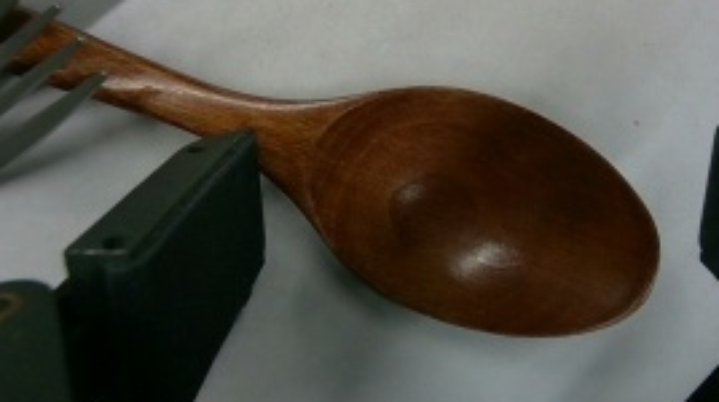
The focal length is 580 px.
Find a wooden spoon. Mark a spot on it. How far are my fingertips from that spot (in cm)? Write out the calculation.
Where the fingertips would meet: pixel (486, 157), depth ≈ 11.4 cm
Wooden spoon: pixel (460, 199), depth ≈ 10.8 cm
Forward = object depth - fingertip depth = 10.8 - 11.4 = -0.6 cm
Right of the fingertips ≈ -0.5 cm
Down from the fingertips ≈ 0.7 cm
Straight-line distance = sqrt(forward^2 + right^2 + down^2) = sqrt((-0.6)^2 + (-0.5)^2 + 0.7^2) = 1.0 cm
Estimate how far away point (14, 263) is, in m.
0.10
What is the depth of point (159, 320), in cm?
6.3
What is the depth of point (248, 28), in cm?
10.9
